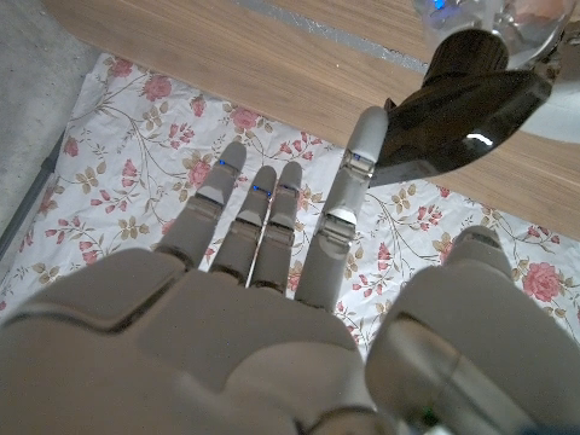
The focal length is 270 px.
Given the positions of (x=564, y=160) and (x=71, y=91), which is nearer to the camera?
(x=564, y=160)

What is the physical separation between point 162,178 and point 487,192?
0.69 meters

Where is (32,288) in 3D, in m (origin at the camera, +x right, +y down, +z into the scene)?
(-0.529, 0.135, 0.551)

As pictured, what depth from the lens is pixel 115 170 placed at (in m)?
0.59

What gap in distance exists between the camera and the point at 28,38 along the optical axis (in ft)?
1.75

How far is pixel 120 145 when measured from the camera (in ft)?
1.95

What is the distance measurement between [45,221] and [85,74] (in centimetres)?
32.2

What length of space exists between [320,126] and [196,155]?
11.01 inches

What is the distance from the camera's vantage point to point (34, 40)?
0.54 meters

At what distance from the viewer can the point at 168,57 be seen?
537 millimetres

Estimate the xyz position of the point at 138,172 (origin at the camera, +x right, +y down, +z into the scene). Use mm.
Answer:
(-330, -90, 592)

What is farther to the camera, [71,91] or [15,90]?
[71,91]

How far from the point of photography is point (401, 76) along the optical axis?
0.37 meters

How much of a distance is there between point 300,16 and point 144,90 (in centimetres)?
43.1

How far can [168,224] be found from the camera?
0.58 m

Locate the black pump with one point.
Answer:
(463, 103)

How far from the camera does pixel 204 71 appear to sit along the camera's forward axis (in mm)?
536

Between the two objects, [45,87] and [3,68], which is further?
[45,87]
